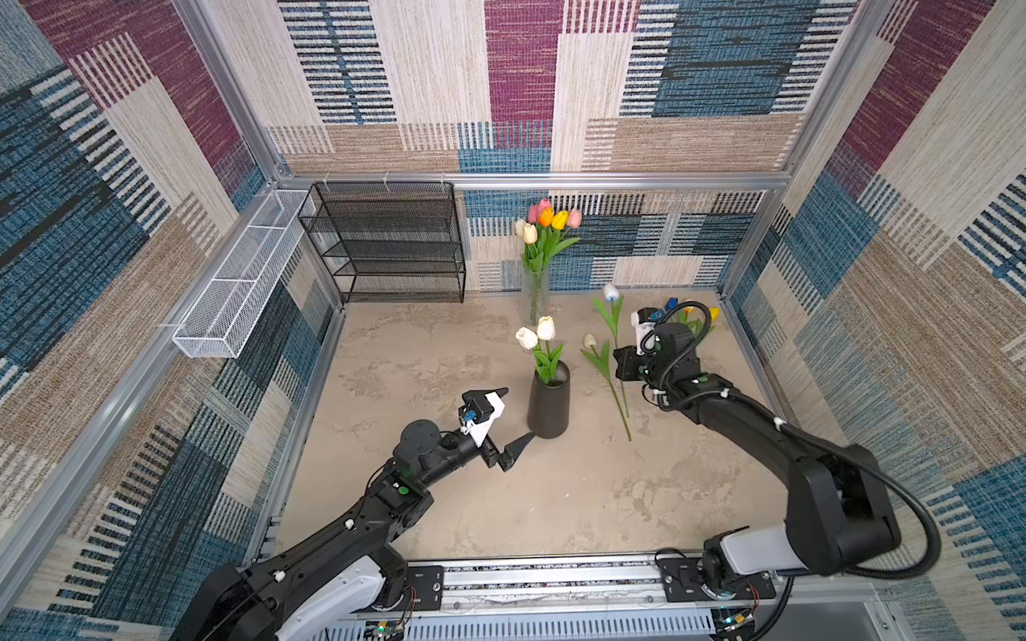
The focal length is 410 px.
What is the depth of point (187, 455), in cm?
69.5
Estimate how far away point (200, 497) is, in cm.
71.9
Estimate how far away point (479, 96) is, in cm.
83.9
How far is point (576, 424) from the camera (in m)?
0.96
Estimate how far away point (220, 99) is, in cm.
79.2
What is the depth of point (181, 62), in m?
0.70
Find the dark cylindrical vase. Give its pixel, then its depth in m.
(549, 405), 0.884 m
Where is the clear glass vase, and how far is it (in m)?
(537, 284), 1.067 m
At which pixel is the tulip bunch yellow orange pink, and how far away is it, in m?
(550, 241), 0.990 m
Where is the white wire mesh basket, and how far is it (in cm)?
(222, 318), 71.8 cm
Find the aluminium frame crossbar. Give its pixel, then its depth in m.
(440, 181), 0.939 m
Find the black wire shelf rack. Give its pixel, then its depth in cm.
(381, 242), 112.4 cm
